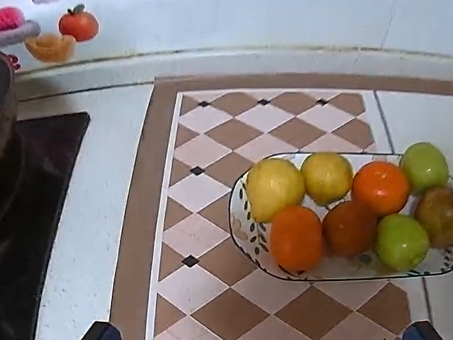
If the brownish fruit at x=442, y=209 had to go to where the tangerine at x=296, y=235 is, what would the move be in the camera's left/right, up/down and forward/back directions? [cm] 15.2 centimeters to the left, 2.4 centimeters down and 0.9 centimeters back
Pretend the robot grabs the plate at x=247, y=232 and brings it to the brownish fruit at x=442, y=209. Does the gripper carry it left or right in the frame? right
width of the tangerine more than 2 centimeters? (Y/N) Y
